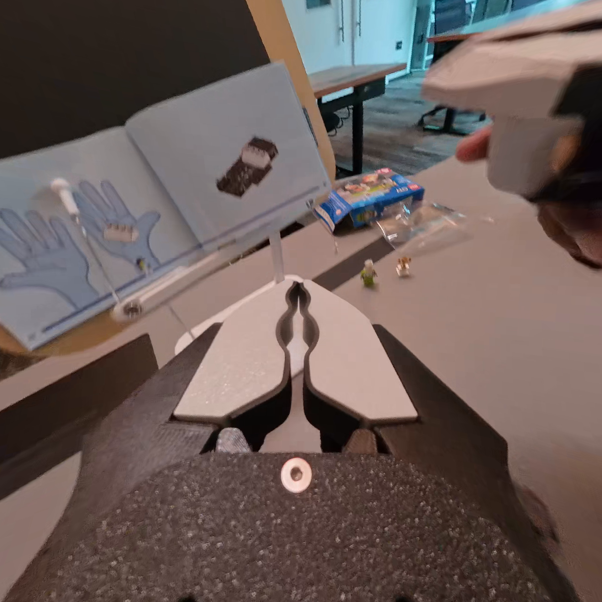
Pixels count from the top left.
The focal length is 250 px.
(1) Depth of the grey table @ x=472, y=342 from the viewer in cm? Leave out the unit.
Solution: 31.0
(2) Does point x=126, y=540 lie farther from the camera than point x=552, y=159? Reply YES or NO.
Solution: NO.
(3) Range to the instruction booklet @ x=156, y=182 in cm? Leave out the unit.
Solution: 19.5
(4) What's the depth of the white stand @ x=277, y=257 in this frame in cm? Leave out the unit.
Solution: 33.9
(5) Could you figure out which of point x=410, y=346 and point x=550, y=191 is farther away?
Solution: point x=410, y=346
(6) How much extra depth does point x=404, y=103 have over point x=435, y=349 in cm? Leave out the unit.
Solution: 350.3
